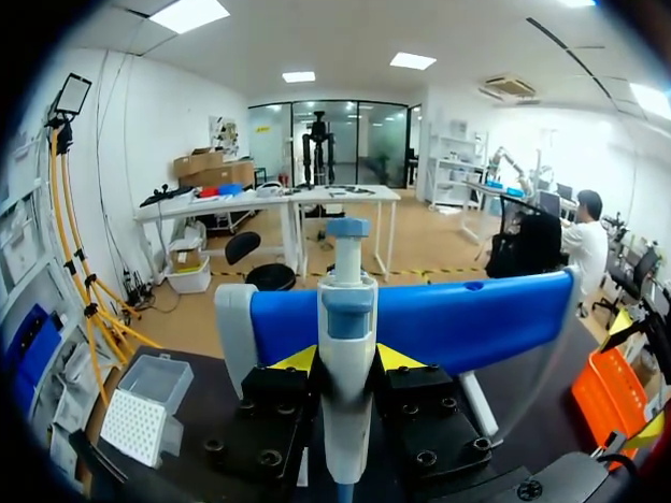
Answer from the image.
Straight-line distance, the pipette at (345,304) to the blue stand at (464,316): 0.09 metres.
Straight-line distance, point (434,207) to point (214,266): 3.79 metres.
Straight-line distance, point (360,363) to point (417,82): 5.07 metres.
Straight-line distance, point (240,164) to point (289,142): 2.79 metres.
The blue stand at (464,316) has a depth from the camera of 0.12 metres.
From the lens, the pipette at (345,304) is about 0.08 metres away.
The depth of point (434,207) is 4.01 metres.
The depth of point (425,105) is 3.68 metres.
